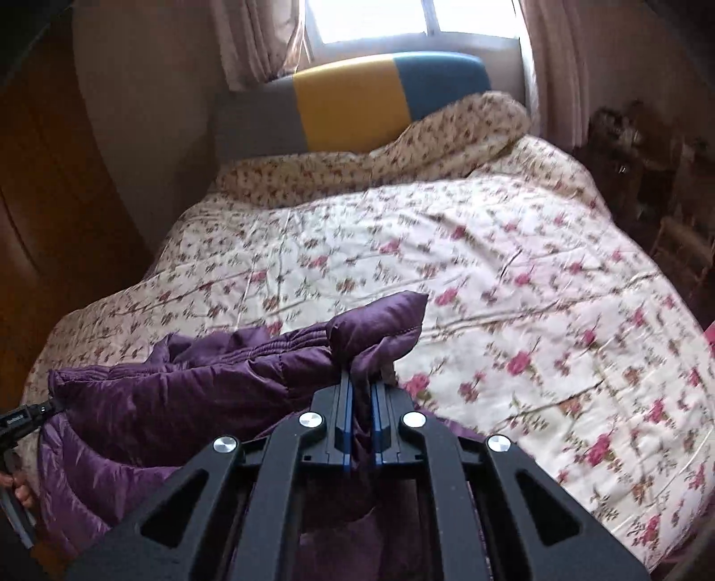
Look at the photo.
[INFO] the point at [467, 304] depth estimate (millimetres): 275
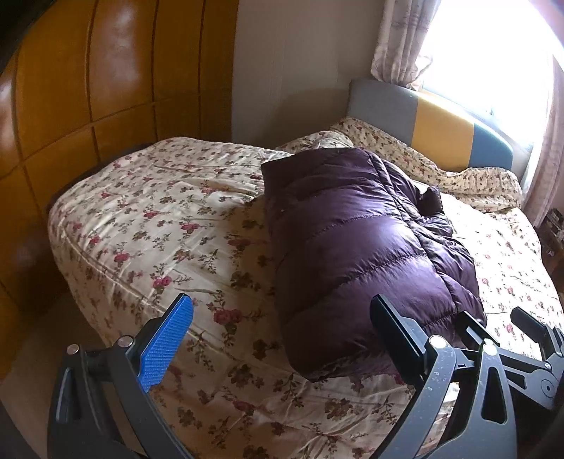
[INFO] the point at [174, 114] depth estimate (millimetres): 1024
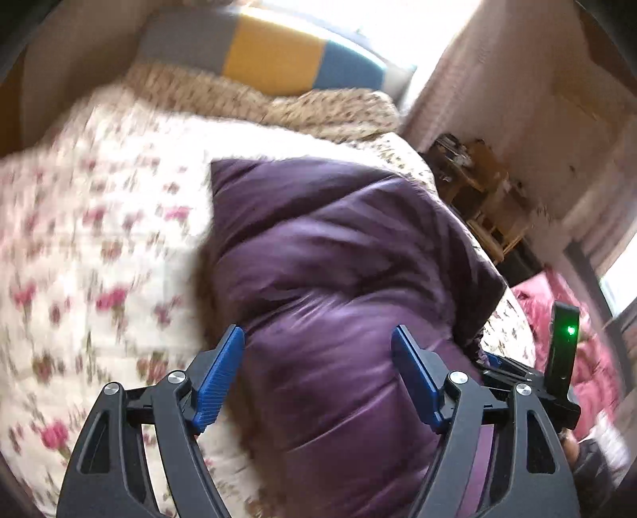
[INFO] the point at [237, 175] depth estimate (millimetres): 171
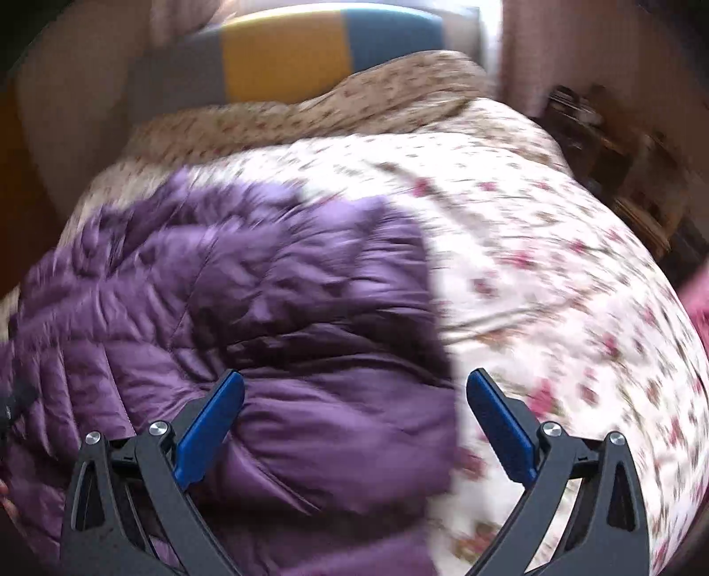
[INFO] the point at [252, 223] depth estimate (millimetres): 174
